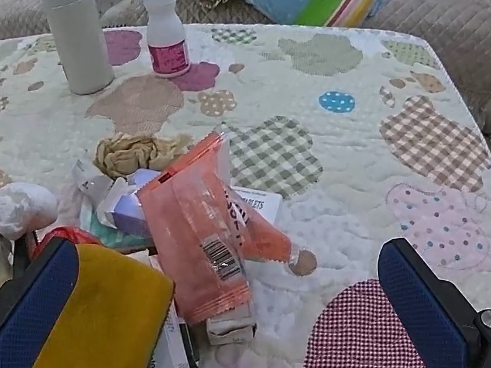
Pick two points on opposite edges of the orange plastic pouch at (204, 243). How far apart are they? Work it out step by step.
Physical size ≈ 9.7 cm
Opposite edges: (177, 159), (226, 310)
Size in pixels = √((226 - 177)² + (310 - 159)²) = 159 px
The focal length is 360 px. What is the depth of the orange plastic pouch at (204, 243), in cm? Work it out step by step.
Distance = focal length × physical size / size in pixels = 360 × 9.7 / 159 = 22.0 cm
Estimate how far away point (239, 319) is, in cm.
19.0
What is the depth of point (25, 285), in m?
0.08
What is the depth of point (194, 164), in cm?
21.7
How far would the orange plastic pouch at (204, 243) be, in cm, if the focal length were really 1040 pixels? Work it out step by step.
Distance = focal length × physical size / size in pixels = 1040 × 9.7 / 159 = 63.4 cm
